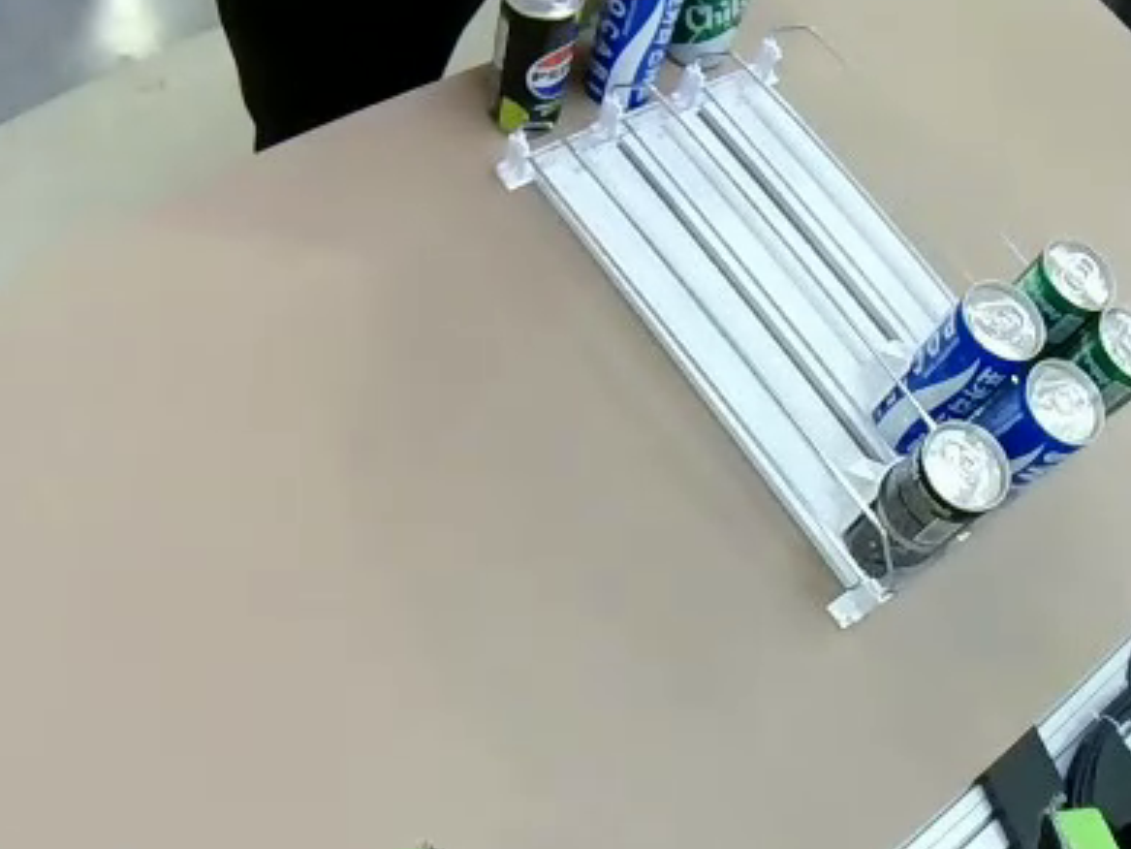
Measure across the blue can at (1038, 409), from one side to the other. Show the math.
Actual span ≈ 4.7 cm
Edges: (1021, 382), (1069, 455)
Span in pixels = √((1069 - 1021)² + (455 - 382)²) = 87 px
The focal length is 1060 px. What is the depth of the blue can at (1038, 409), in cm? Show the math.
Distance from the camera = focal length × actual span / span in pixels = 1060 × 4.7 / 87 = 57.3 cm
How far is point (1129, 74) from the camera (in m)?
0.91
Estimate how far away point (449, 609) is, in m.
0.57
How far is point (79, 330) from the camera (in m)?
0.57
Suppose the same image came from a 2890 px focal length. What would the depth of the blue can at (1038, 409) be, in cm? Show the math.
Distance from the camera = focal length × actual span / span in pixels = 2890 × 4.7 / 87 = 156.1 cm
